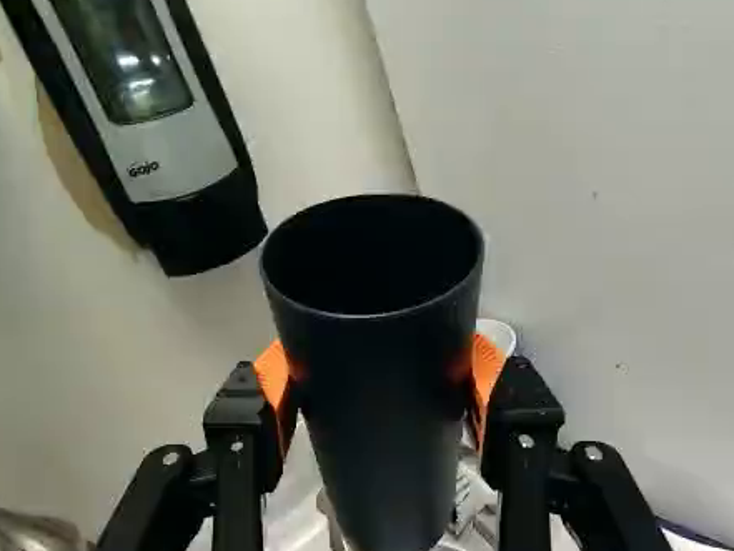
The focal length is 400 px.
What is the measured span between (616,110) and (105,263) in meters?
0.41

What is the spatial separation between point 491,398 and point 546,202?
20.9 cm

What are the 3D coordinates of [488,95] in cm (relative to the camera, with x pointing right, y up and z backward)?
(9.3, 13.7, -29.8)

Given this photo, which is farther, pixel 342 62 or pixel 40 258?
pixel 342 62

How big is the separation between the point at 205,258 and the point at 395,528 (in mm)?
232

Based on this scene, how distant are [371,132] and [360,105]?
30 millimetres

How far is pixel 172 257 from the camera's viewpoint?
11.91 inches

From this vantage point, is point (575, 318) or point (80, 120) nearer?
point (80, 120)

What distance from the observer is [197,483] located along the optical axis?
0.385ft

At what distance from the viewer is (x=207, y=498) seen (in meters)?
0.12

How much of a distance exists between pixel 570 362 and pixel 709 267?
6.13 inches

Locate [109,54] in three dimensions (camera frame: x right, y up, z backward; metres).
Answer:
(-0.166, 0.142, -0.256)

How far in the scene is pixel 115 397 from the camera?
382 mm

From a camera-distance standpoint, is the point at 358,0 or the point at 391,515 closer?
the point at 391,515

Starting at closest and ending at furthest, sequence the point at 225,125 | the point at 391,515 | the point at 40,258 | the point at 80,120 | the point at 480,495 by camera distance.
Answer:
the point at 391,515 < the point at 80,120 < the point at 225,125 < the point at 40,258 < the point at 480,495

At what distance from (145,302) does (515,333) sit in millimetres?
362

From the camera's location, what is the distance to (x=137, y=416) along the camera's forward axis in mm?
394

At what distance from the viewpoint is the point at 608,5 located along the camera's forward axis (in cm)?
20.5

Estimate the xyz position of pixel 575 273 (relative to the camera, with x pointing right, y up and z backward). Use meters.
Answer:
(0.161, 0.001, -0.303)

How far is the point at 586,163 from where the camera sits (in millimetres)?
256

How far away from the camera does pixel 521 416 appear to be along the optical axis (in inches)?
4.83

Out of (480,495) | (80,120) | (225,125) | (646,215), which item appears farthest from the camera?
(480,495)

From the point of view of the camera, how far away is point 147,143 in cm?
27.3
